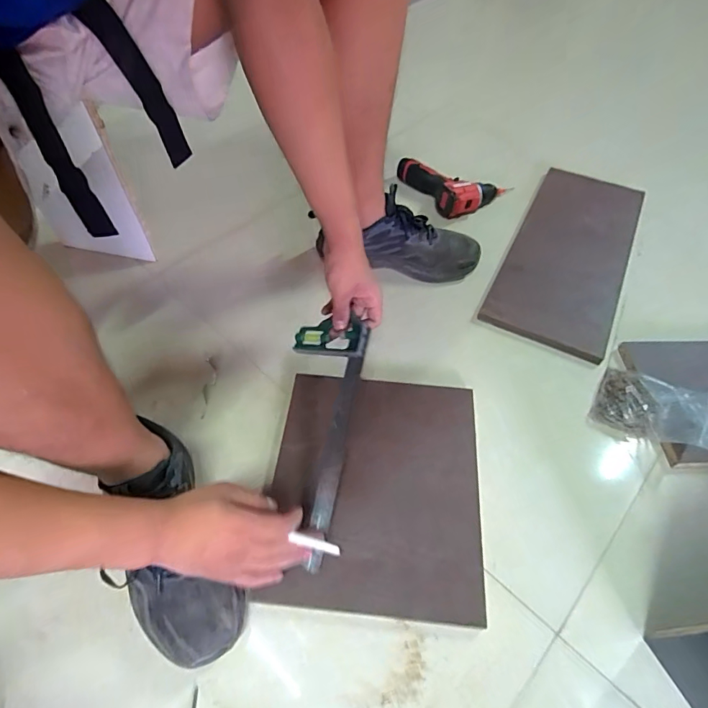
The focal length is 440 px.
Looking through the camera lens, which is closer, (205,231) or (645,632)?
(645,632)

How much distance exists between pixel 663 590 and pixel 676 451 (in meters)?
0.18

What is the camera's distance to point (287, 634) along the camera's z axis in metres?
0.49

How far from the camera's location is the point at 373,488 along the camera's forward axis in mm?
593

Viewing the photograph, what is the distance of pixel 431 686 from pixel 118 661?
1.092 ft

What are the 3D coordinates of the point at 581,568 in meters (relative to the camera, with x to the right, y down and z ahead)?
(0.273, 0.257, 0.533)

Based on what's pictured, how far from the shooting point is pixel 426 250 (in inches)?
30.25

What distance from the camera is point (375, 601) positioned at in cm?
51.2

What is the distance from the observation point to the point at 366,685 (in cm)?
46.2

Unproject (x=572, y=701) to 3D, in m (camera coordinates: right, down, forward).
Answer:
(0.225, 0.357, 0.456)

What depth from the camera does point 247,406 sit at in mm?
650

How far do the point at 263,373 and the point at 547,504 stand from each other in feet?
1.42

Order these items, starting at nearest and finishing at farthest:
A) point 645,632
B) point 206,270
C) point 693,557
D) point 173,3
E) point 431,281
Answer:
point 173,3, point 645,632, point 693,557, point 431,281, point 206,270

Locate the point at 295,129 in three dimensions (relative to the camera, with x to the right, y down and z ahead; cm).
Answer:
(-6.1, -23.5, 46.5)

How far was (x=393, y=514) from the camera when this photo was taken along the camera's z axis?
1.876 ft

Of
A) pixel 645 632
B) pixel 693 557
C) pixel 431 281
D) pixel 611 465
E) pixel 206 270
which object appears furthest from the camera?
pixel 206 270

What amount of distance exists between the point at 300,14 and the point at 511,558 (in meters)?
0.61

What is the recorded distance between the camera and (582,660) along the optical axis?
47.3 cm

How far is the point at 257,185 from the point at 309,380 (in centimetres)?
47.7

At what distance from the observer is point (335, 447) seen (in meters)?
0.56

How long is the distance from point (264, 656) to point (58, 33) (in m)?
0.63

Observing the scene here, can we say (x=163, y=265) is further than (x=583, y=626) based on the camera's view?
Yes

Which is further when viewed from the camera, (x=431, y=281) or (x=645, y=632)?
(x=431, y=281)
